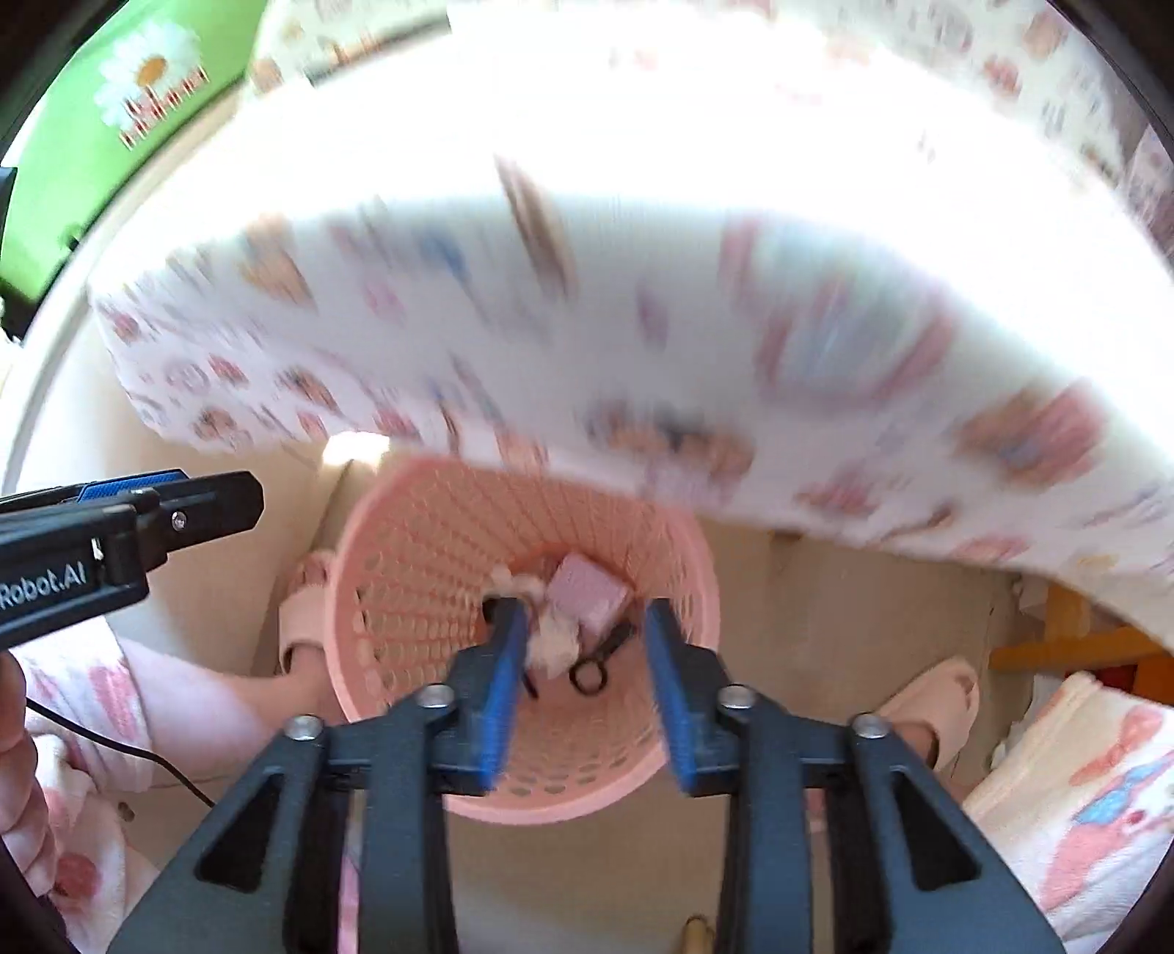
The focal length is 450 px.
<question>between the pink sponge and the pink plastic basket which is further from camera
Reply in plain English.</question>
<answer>From the camera's viewpoint, the farther of the pink sponge and the pink plastic basket is the pink sponge.</answer>
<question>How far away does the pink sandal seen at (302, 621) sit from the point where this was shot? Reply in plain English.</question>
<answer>The depth of the pink sandal seen at (302, 621) is 397 mm.</answer>
